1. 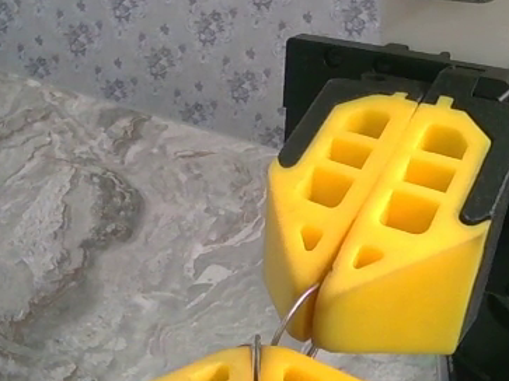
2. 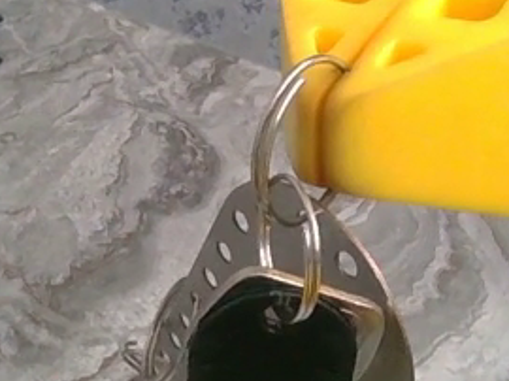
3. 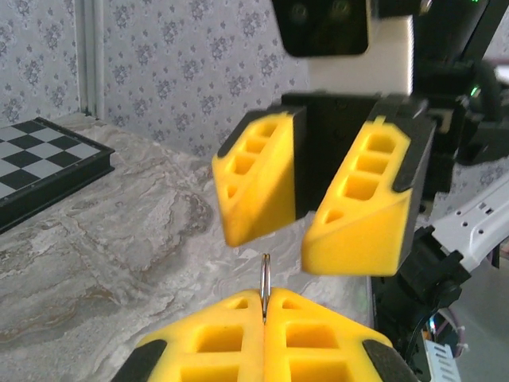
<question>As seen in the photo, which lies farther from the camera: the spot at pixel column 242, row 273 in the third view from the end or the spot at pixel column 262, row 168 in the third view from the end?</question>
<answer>The spot at pixel column 262, row 168 in the third view from the end.</answer>
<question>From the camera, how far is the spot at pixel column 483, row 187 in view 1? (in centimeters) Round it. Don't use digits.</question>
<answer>Twelve centimetres.</answer>
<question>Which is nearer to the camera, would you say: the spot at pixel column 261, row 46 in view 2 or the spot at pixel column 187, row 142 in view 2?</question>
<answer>The spot at pixel column 187, row 142 in view 2.</answer>
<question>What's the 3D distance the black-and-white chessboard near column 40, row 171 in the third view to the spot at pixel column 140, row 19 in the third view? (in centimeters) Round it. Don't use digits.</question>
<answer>Forty-one centimetres.</answer>
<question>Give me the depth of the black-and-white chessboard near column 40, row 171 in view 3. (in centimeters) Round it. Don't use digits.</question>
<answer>Forty-eight centimetres.</answer>
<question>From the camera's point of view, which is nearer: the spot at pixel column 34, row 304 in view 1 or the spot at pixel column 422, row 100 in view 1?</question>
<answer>The spot at pixel column 422, row 100 in view 1.</answer>
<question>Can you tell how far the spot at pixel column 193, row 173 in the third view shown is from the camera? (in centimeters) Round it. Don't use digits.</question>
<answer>Sixty-six centimetres.</answer>
